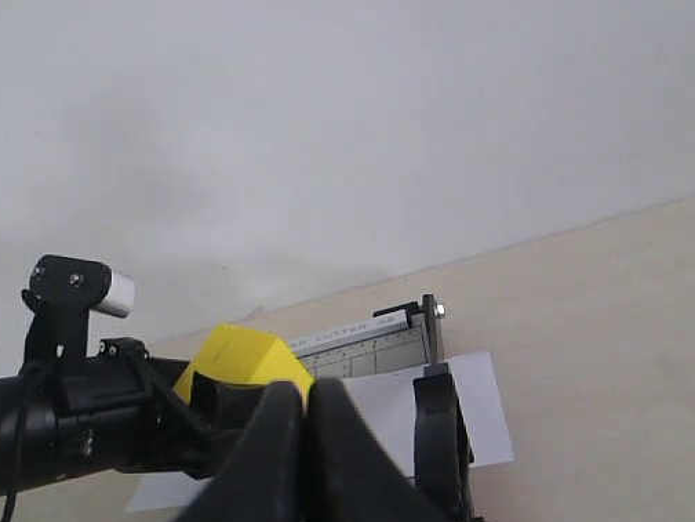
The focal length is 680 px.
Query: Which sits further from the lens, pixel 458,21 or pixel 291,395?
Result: Pixel 458,21
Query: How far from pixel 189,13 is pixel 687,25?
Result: 42.9 cm
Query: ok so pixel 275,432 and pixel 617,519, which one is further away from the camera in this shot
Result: Pixel 617,519
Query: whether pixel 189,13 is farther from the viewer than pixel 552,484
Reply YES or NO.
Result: YES
